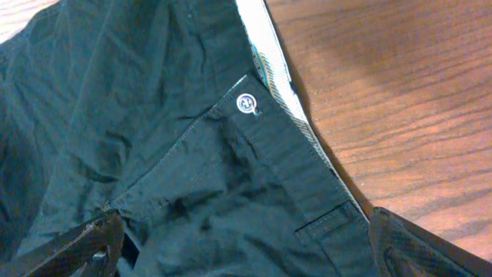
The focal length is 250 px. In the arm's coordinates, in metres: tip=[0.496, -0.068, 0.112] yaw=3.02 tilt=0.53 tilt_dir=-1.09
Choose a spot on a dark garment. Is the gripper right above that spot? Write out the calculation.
Dark garment: at (131, 137)
Where the gripper would land: (289, 180)
Gap right in the picture ≈ -0.166 m
Gap up in the picture ≈ 0.035 m
Picture right, in the arm's axes = (cos(yaw), sin(yaw)) = (cos(3.02), sin(3.02)) = (-0.993, 0.121)
Picture up, in the arm's axes = (-sin(yaw), cos(yaw)) = (-0.121, -0.993)
Move = gap right * picture right + gap up * picture up = -0.166 * (-0.993, 0.121) + 0.035 * (-0.121, -0.993) = (0.161, -0.055) m
Goal = tip + move = (0.496, -0.068) + (0.161, -0.055) = (0.657, -0.123) m
Length of the move = sqrt(0.161^2 + (-0.055)^2) = 0.170 m
Lined up (within 0.02 m)? 0.170 >= 0.02, so no
